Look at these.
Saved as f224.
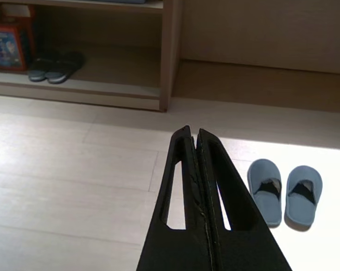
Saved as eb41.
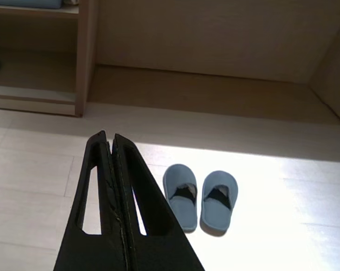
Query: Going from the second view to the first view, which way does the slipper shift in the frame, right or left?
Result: right
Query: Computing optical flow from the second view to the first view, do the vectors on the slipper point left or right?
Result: right
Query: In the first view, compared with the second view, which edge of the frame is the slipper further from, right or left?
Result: left
